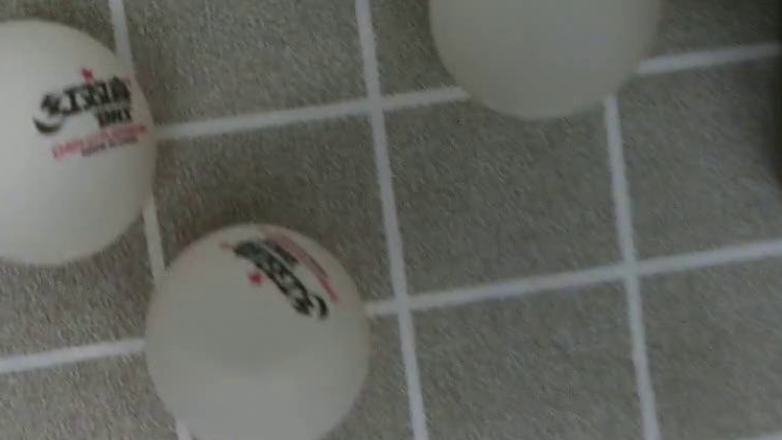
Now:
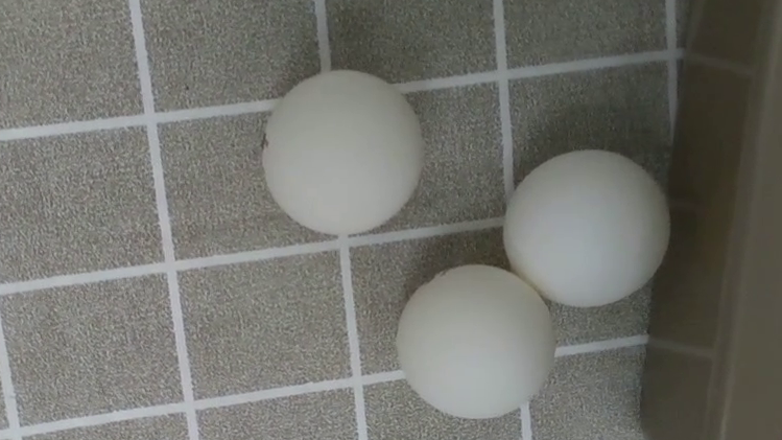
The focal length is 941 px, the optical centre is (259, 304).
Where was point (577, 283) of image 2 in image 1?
out of view
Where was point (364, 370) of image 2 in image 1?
[385, 88]
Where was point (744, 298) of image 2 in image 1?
out of view
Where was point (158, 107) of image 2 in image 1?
out of view
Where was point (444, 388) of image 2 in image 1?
[511, 41]
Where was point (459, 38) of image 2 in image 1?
out of view
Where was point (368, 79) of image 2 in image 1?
out of view
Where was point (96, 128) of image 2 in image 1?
out of view
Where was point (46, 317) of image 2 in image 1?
out of view
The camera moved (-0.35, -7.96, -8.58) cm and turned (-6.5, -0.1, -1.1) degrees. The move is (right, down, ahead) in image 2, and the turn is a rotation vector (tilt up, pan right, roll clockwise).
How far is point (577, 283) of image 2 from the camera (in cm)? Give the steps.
In image 1: out of view, so can't triangulate
Depth by eye ≈ 23.1 cm
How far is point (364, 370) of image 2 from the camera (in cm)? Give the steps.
In image 1: (385, 88)
Lens distortion: small
With the camera's turn undone = (385, 88) rotated by (6.5, 0.1, 1.1) degrees = (396, -25)
Parallax in y = -25 - 370 = -395 px
Pixels from centre = -25 - 304 = -329 px
Depth = (focal length · move down - pixels from centre · move ahead) / parallax = (941 · (-7.96) - (-329) · (-8.58)) / (-395) = (-7490.36 - 2822.82) / (-395) = -10313.18 / (-395) = 26.1 cm
